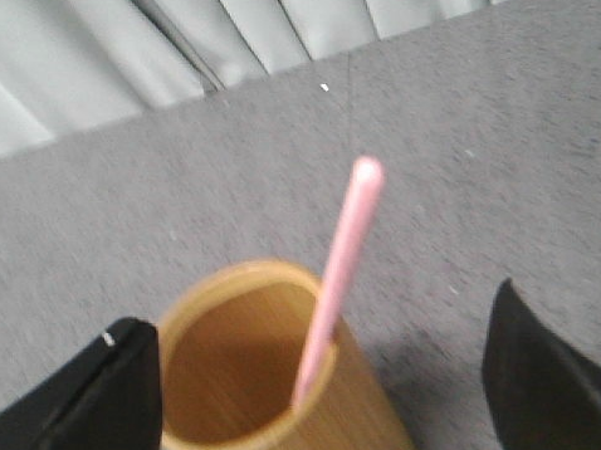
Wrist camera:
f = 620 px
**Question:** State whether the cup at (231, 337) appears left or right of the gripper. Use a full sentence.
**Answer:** Relative to the end effector, the cup at (231, 337) falls on the left.

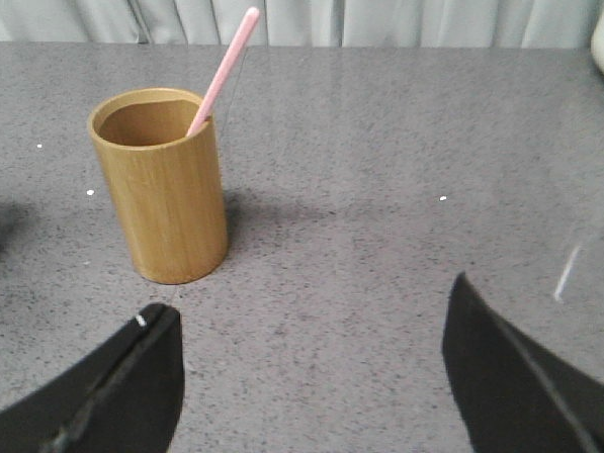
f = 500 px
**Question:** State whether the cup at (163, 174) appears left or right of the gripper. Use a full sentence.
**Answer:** Relative to the end effector, the cup at (163, 174) falls on the left.

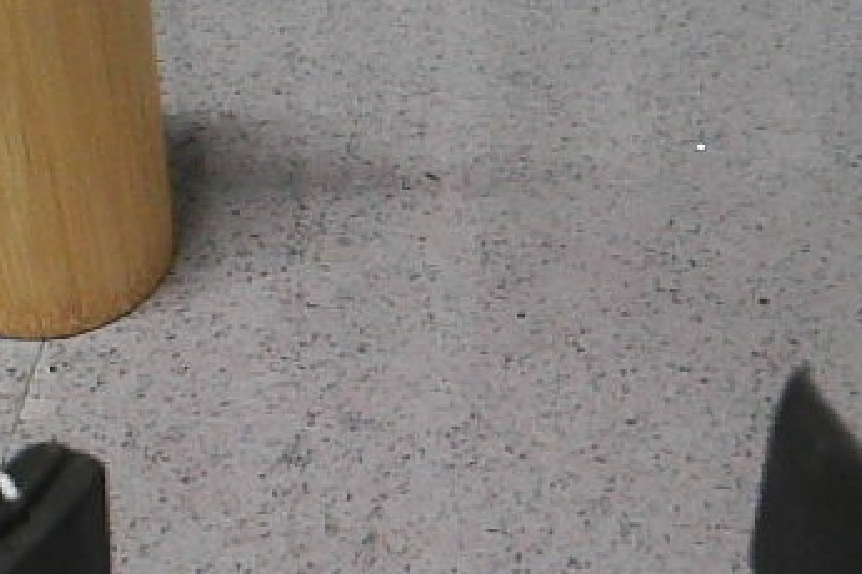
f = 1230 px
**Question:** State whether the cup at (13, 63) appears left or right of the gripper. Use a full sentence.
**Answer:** Relative to the end effector, the cup at (13, 63) falls on the left.

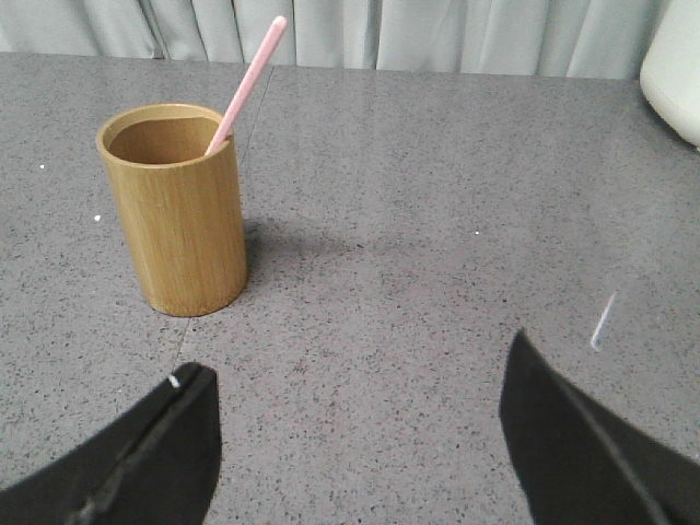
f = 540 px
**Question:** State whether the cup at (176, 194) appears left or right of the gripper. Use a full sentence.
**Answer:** Relative to the end effector, the cup at (176, 194) falls on the left.

